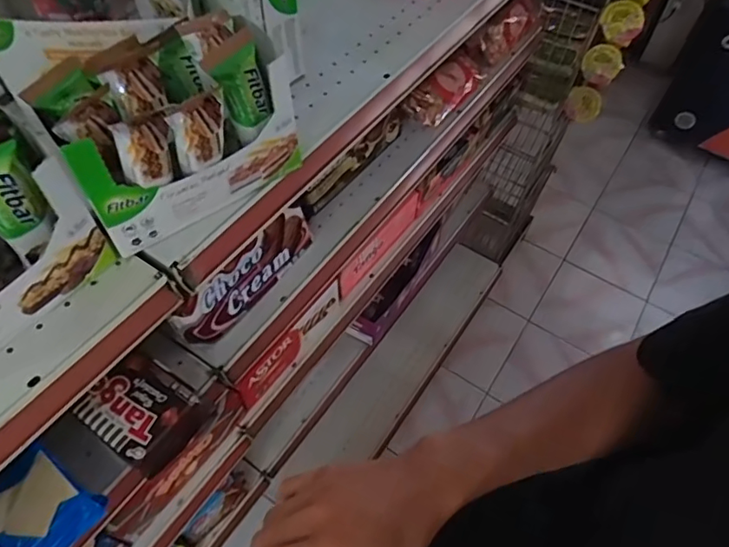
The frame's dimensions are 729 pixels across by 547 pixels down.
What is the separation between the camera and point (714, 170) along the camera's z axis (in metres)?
2.03

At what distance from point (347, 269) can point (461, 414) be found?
782 mm

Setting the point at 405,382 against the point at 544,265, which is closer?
the point at 405,382

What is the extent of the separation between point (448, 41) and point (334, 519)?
1.818 ft

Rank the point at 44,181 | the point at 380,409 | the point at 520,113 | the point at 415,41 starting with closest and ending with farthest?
the point at 44,181
the point at 415,41
the point at 520,113
the point at 380,409

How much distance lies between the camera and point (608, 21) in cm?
96.0

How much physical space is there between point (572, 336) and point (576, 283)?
0.678 feet

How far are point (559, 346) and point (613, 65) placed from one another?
0.91 m

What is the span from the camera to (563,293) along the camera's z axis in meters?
1.78

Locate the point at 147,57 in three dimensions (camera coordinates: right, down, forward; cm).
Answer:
(-16.1, -16.0, 40.0)

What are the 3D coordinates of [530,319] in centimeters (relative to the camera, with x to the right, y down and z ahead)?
(54.0, 14.8, 170.9)

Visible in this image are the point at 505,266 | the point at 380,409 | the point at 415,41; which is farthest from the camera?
the point at 505,266

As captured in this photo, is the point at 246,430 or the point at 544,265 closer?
the point at 246,430

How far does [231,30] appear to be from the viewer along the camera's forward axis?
44.1cm

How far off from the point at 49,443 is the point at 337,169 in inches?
18.40

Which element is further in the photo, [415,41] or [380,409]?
[380,409]

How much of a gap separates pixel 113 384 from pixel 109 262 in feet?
0.57

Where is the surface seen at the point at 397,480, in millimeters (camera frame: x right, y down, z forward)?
(23, 143, 367)

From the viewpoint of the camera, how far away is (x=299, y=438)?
40.62 inches

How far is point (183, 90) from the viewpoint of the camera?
448 millimetres

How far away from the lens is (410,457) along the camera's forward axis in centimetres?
37.7

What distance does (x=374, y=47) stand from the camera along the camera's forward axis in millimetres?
635

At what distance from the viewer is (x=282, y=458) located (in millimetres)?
1008
